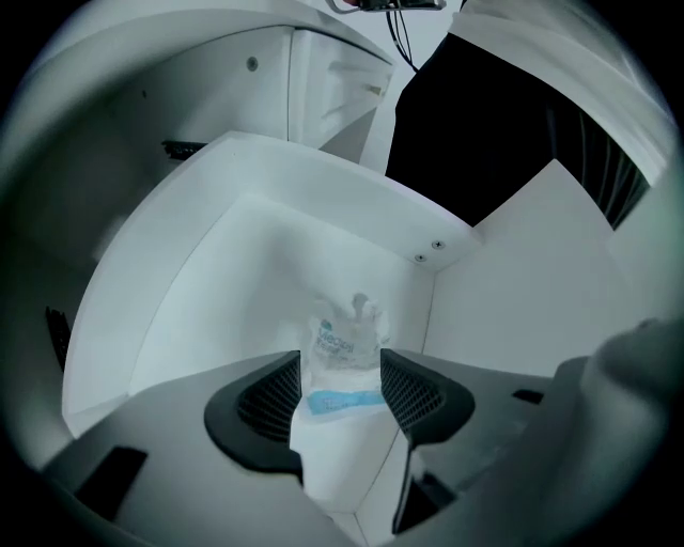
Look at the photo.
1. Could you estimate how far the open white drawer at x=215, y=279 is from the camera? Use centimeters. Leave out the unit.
14.2
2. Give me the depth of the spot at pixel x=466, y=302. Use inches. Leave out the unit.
5.4
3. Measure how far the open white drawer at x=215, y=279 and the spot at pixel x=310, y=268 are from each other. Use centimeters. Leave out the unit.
10.1
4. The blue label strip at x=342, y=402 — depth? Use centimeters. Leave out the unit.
12.5
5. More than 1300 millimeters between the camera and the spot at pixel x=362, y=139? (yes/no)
no
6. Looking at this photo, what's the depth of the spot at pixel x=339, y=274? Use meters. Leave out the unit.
0.170
